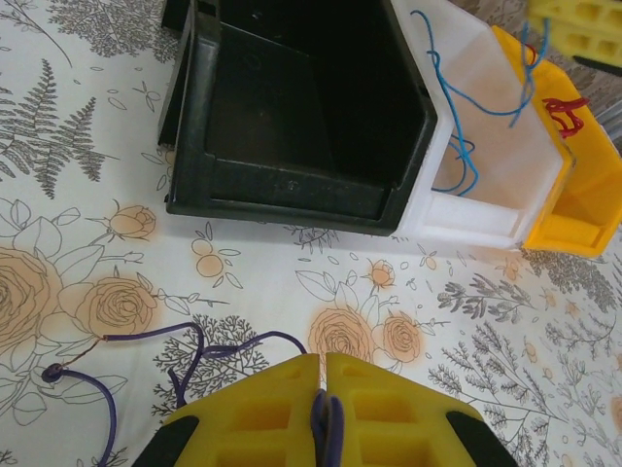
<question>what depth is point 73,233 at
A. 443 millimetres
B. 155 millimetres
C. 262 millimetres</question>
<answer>B</answer>
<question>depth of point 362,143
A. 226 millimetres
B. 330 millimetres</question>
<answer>A</answer>
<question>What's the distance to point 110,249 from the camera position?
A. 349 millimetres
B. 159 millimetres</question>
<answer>B</answer>
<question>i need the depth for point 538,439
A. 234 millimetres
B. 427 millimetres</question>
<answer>A</answer>
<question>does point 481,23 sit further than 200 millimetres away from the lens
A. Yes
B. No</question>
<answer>A</answer>
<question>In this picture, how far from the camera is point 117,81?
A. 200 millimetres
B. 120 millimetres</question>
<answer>A</answer>
